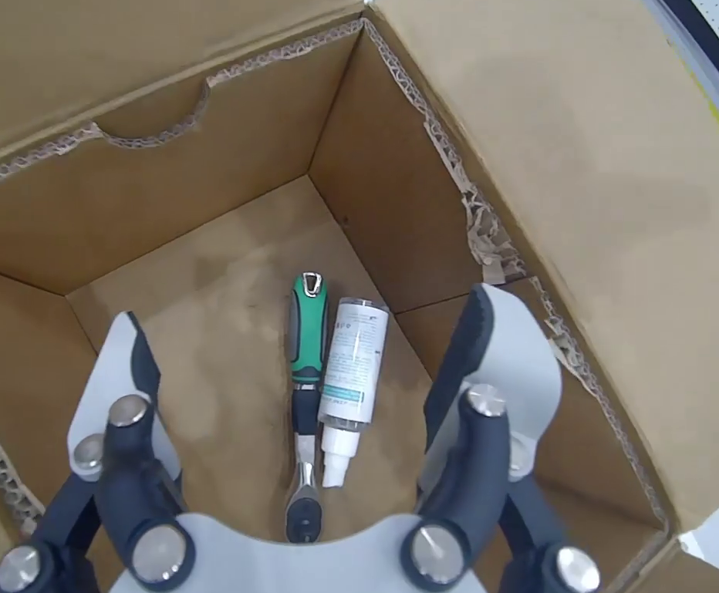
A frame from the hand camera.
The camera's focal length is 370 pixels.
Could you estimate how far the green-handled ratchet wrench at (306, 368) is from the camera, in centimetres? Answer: about 28.0 cm
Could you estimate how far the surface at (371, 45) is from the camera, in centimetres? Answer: about 18.4 cm
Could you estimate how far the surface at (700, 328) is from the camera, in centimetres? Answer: about 19.8 cm
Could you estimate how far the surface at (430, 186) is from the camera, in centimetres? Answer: about 20.5 cm
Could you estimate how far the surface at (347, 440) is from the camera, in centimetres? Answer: about 26.9 cm
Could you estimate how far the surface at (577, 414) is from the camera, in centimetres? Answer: about 20.6 cm
